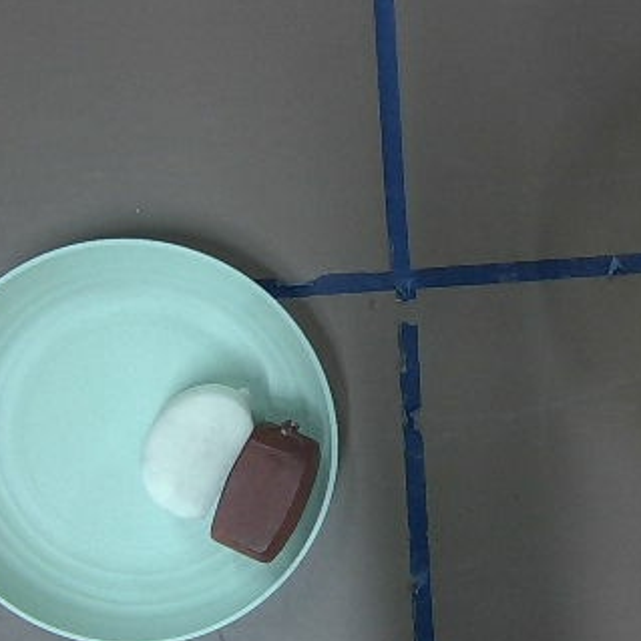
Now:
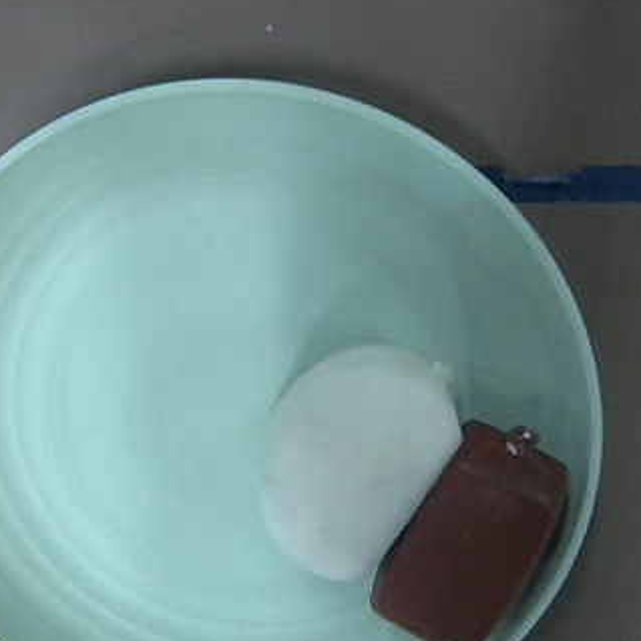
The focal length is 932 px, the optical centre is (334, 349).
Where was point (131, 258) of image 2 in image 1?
[63, 343]
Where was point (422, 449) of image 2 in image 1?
[237, 439]
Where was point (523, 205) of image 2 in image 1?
[287, 299]
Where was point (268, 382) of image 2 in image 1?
[148, 413]
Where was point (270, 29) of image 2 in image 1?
[136, 211]
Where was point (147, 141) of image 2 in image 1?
[69, 275]
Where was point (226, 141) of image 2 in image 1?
[114, 273]
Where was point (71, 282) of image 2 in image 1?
[28, 359]
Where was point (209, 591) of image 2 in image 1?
[120, 553]
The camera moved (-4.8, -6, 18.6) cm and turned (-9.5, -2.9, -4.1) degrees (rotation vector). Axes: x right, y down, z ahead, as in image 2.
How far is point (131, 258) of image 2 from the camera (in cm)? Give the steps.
Match in image 1: (63, 343)
Lens distortion: small
Without the rotation = (63, 343) rotated by (9.5, 2.9, 4.1) degrees = (116, 170)
Disparity in y = 170 - 258 = -88 px
Pixels from centre = 170 - 349 = -179 px
Depth = (focal length * move down - pixels from centre * move ahead) / disparity = (932 * (-6) - (-179) * 18.6) / (-88) = (-5592 - (-3329.4)) / (-88) = -2262.6 / (-88) = 25.7 cm
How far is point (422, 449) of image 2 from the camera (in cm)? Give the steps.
Match in image 1: (237, 439)
Lens distortion: small
Without the rotation = (237, 439) rotated by (9.5, 2.9, 4.1) degrees = (284, 279)
Disparity in y = 279 - 449 = -170 px
Pixels from centre = 279 - 349 = -70 px
Depth = (focal length * move down - pixels from centre * move ahead) / disparity = (932 * (-6) - (-70) * 18.6) / (-170) = (-5592 - (-1302)) / (-170) = -4290 / (-170) = 25.2 cm
